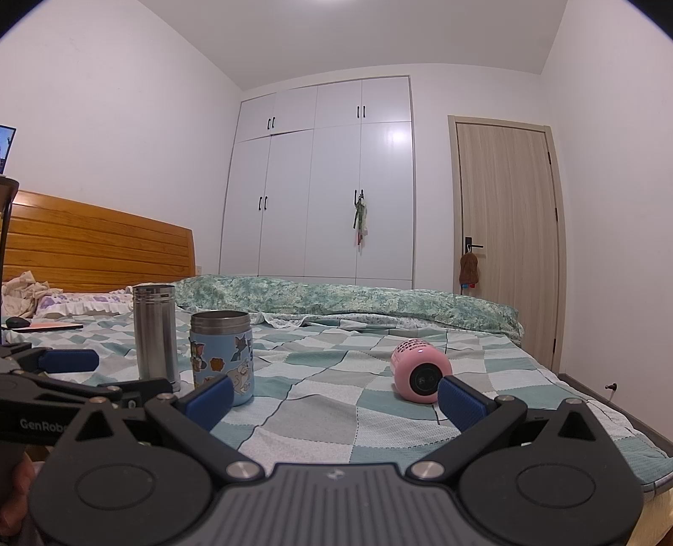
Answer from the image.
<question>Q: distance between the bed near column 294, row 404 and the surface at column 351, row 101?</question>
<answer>roughly 2.87 metres</answer>
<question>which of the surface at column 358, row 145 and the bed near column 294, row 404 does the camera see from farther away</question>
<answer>the surface at column 358, row 145</answer>
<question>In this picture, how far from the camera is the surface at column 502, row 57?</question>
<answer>roughly 2.10 metres</answer>
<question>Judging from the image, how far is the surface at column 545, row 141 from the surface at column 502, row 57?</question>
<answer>roughly 0.91 metres</answer>
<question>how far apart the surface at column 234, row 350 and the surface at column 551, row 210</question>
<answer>roughly 2.59 metres</answer>
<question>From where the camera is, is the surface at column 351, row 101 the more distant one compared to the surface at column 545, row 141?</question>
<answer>yes</answer>
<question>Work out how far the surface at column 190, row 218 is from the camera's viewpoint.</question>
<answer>roughly 2.46 metres</answer>
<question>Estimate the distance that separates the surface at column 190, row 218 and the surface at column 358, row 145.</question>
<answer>roughly 1.56 metres</answer>
